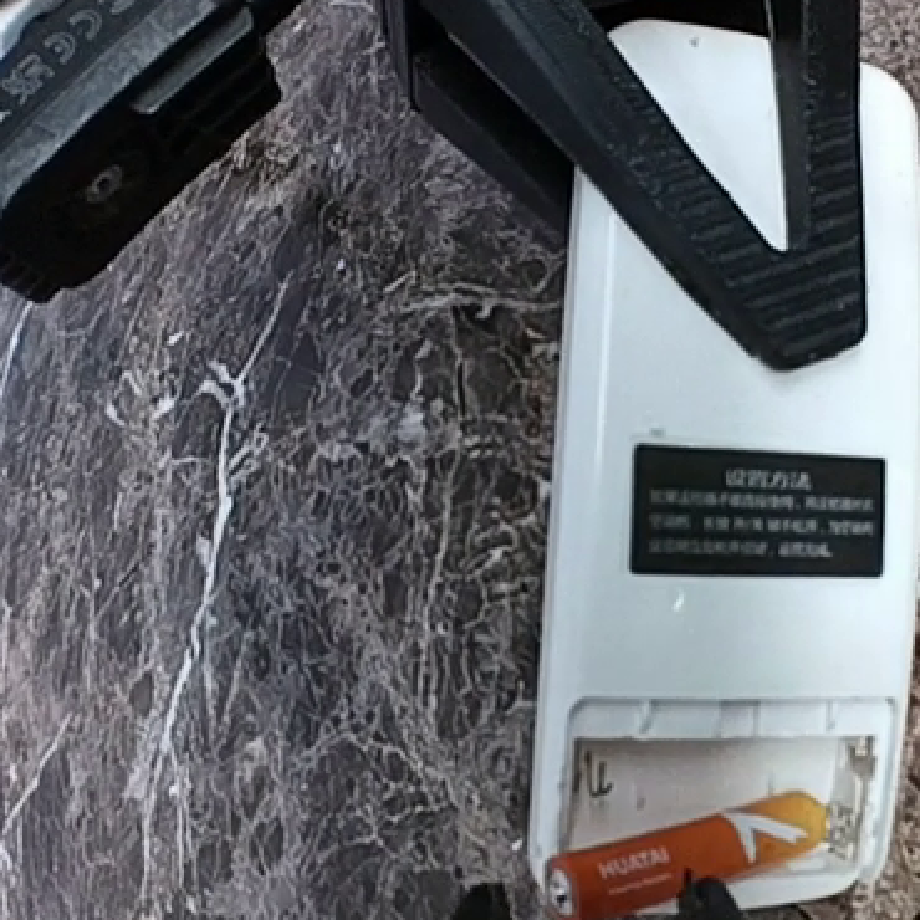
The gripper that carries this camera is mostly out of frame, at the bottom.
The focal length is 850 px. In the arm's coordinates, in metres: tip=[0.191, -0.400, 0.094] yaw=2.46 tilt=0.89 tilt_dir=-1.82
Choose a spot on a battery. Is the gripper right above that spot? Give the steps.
Battery: pixel (627, 876)
Spot straight below the gripper: (625, 906)
Error right in the picture ≈ 0.000 m
Error up in the picture ≈ 0.004 m
Picture right, in the arm's axes = (cos(yaw), sin(yaw)) = (cos(2.46), sin(2.46)) = (-0.777, 0.630)
Picture up, in the arm's axes = (-sin(yaw), cos(yaw)) = (-0.630, -0.777)
Move = error right × picture right + error up × picture up = 0.000 × (-0.777, 0.630) + 0.004 × (-0.630, -0.777) = (-0.003, -0.003) m
New position = tip + move = (0.191, -0.400) + (-0.003, -0.003) = (0.188, -0.403) m
Distance to move = √((-0.003)² + (-0.003)²) = 0.004 m
Lined up (within 0.02 m)? 0.004 < 0.02, so yes
